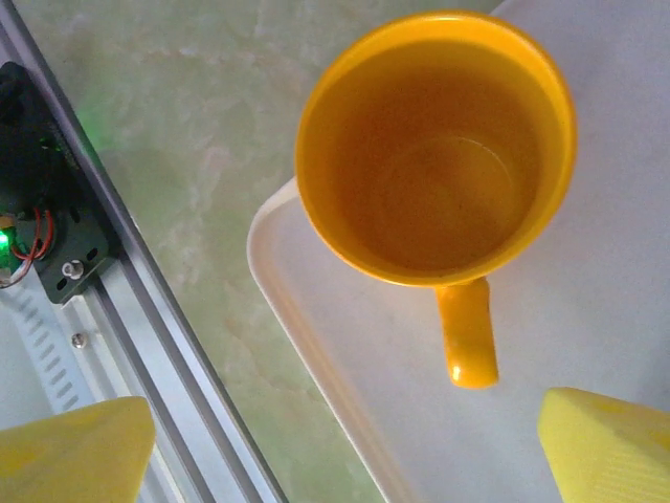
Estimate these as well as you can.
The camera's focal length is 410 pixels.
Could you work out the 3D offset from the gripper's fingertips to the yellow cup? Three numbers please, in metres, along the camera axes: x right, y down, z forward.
0.047, -0.089, 0.108

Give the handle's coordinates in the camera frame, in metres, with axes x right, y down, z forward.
0.041, 0.017, 0.132

